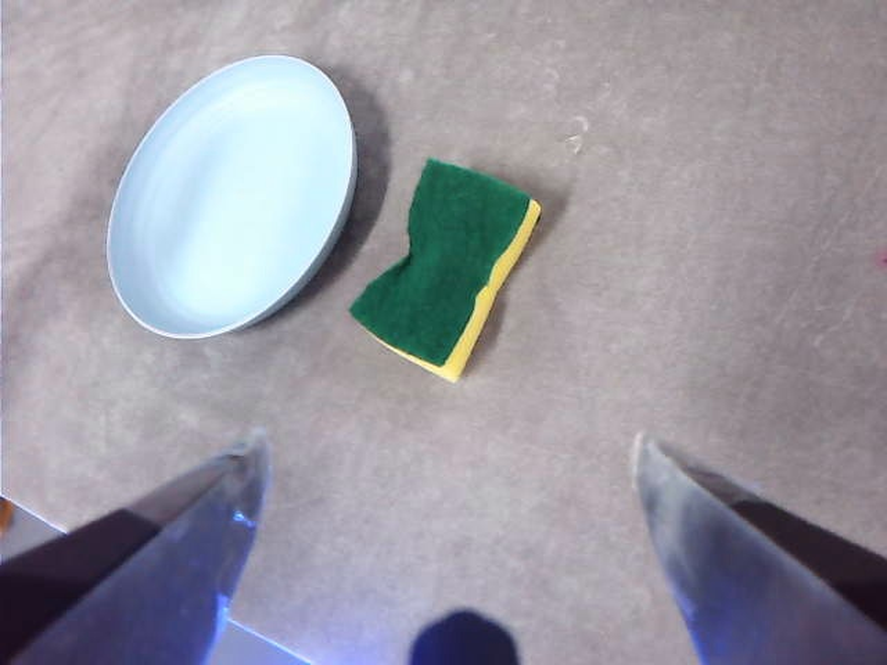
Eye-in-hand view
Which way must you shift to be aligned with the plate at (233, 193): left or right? left
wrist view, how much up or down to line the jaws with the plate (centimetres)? 0.4 up
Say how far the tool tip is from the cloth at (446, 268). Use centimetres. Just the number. 19.1
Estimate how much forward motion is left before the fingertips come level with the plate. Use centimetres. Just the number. 32.6
